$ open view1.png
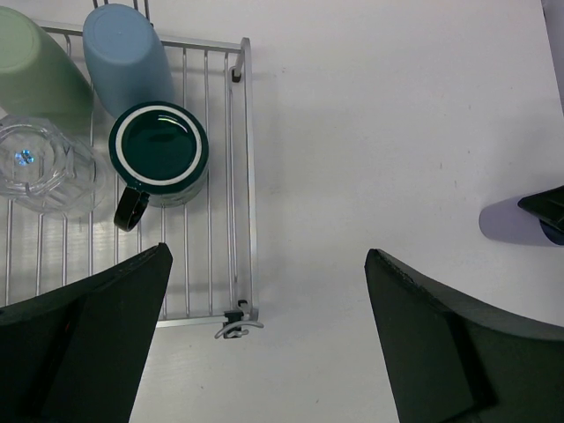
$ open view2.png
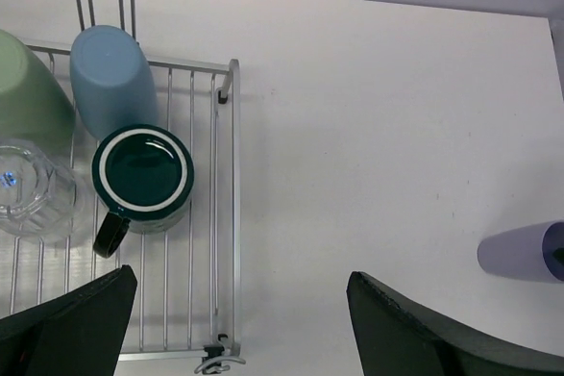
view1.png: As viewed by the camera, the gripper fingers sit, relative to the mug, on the right.
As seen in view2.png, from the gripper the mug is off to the left.
